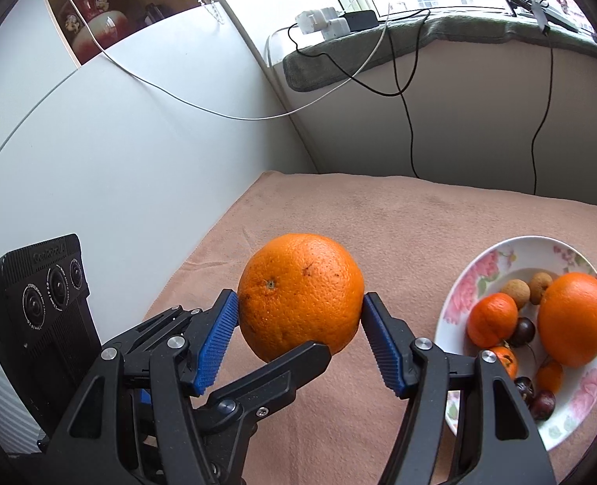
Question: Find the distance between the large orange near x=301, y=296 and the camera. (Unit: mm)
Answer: 101 mm

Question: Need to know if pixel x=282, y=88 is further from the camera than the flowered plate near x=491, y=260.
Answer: yes

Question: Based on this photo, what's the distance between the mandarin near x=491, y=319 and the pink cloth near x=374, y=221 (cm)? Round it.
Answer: 18 cm

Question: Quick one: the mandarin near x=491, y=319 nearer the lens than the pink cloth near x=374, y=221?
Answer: yes

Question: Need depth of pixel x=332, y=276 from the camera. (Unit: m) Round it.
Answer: 0.10 m

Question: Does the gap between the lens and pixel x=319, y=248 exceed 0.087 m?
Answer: yes

